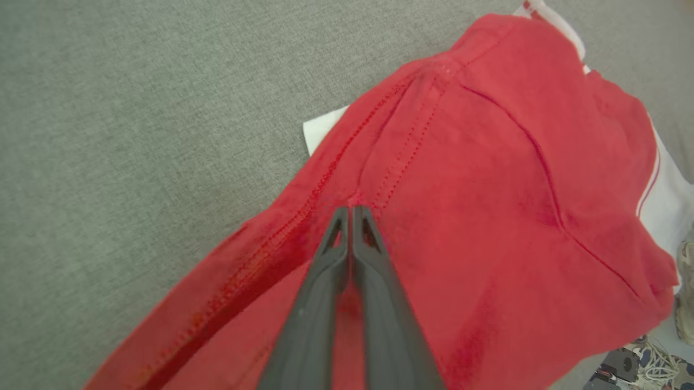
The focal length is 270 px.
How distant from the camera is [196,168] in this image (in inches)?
4.92

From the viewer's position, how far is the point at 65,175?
11.0 cm

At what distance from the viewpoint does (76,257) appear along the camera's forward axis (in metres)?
0.105

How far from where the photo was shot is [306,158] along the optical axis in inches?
5.47

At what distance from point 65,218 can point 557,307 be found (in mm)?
262

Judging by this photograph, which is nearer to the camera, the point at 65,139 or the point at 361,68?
the point at 65,139

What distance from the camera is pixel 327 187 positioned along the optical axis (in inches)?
5.12

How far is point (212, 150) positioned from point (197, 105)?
1.02 inches

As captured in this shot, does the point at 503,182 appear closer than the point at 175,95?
No

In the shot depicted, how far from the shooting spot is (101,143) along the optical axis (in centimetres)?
11.6

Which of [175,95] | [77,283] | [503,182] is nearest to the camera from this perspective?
[77,283]

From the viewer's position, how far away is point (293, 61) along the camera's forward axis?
5.94 inches

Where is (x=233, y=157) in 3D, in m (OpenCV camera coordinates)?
(-0.058, -0.025, 0.131)

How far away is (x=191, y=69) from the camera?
0.134m

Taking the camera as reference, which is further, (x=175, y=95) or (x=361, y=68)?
(x=361, y=68)

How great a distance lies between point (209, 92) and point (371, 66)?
0.318 ft

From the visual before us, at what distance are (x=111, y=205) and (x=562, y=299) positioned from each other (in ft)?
0.821

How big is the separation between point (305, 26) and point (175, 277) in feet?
0.521

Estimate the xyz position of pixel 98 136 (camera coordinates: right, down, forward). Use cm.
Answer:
(-11.7, -3.3, 11.6)

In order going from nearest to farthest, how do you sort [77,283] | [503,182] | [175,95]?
[77,283] < [175,95] < [503,182]

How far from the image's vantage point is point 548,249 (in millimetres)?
168

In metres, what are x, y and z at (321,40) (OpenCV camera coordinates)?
(-0.016, -0.103, 0.159)
